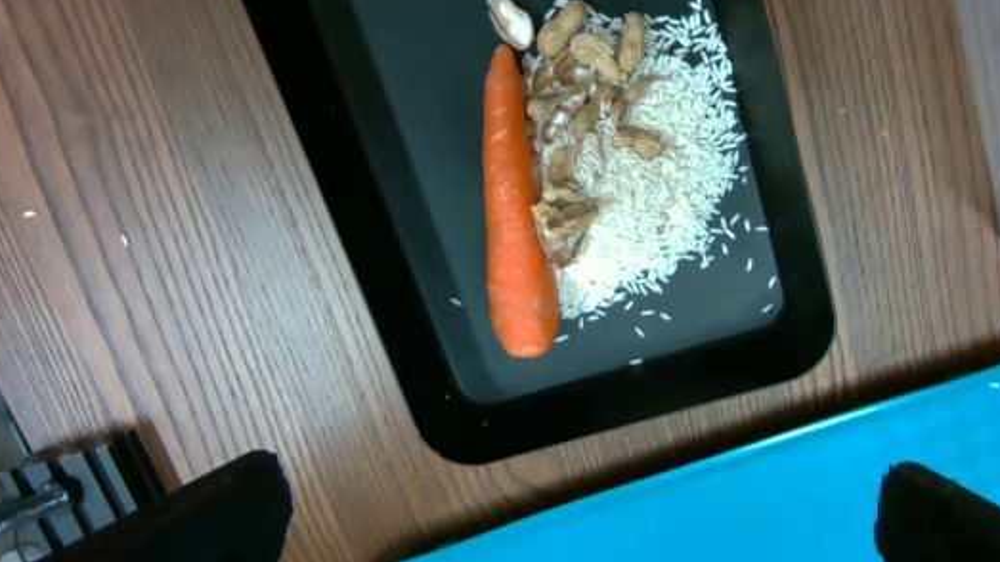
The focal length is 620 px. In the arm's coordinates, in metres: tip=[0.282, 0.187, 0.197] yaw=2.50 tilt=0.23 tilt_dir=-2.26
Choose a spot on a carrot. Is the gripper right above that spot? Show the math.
Carrot: at (521, 285)
Going straight down, the gripper lands at: (580, 253)
Offset right in the image ≈ -0.026 m
Offset up in the image ≈ -0.013 m
Image right, in the arm's axes = (cos(yaw), sin(yaw)) = (cos(2.50), sin(2.50)) = (-0.801, 0.598)
Image up, in the arm's axes = (-sin(yaw), cos(yaw)) = (-0.598, -0.801)
Move = offset right × image right + offset up × image up = -0.026 × (-0.801, 0.598) + (-0.013) × (-0.598, -0.801) = (0.029, -0.005) m
Goal = tip + move = (0.282, 0.187) + (0.029, -0.005) = (0.311, 0.182) m
Length of the move = √(0.029² + (-0.005)²) = 0.029 m
Lined up (within 0.02 m)? 0.029 ≥ 0.02, so no
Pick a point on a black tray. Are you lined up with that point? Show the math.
Black tray: at (364, 0)
Going straight down, the gripper lands at: (580, 253)
Offset right in the image ≈ -0.095 m
Offset up in the image ≈ 0.107 m
Image right, in the arm's axes = (cos(yaw), sin(yaw)) = (cos(2.50), sin(2.50)) = (-0.801, 0.598)
Image up, in the arm's axes = (-sin(yaw), cos(yaw)) = (-0.598, -0.801)
Move = offset right × image right + offset up × image up = -0.095 × (-0.801, 0.598) + 0.107 × (-0.598, -0.801) = (0.012, -0.143) m
Goal = tip + move = (0.282, 0.187) + (0.012, -0.143) = (0.294, 0.044) m
Length of the move = √(0.012² + (-0.143)²) = 0.144 m
Lined up (within 0.02 m)? 0.144 ≥ 0.02, so no
